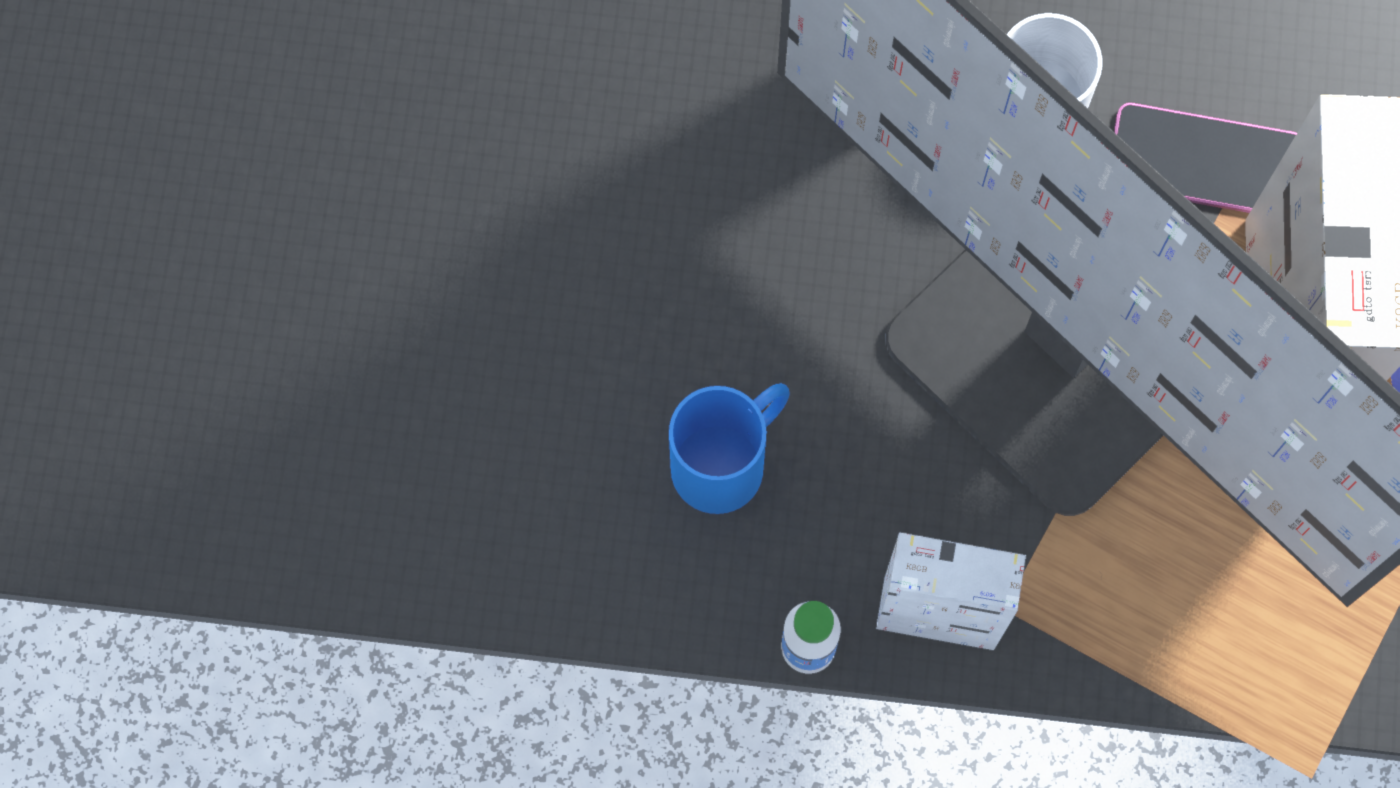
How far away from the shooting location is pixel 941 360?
2.116 metres

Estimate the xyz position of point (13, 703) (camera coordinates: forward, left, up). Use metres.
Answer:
(2.894, 0.755, -0.340)

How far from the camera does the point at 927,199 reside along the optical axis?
203.4 cm

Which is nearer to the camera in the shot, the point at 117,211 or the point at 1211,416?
the point at 1211,416

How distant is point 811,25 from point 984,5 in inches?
12.22

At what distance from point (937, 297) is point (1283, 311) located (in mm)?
505

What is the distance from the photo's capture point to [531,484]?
2100mm

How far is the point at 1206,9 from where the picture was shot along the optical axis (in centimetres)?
220.9

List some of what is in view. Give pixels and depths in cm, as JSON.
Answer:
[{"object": "box", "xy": [950, 591], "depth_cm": 191.0}, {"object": "phone", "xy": [1205, 153], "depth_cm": 216.6}]

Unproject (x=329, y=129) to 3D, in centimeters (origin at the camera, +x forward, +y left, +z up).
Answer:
(218.2, 30.7, 21.9)

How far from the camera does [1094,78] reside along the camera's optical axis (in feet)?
6.925

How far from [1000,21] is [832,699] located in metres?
0.950

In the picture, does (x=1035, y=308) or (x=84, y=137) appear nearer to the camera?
(x=1035, y=308)

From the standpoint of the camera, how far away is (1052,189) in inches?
71.38

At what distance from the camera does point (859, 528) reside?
209.0cm

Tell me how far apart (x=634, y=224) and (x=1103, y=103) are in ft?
1.324

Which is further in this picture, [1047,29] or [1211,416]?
[1047,29]

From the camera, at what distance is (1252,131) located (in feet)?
7.122
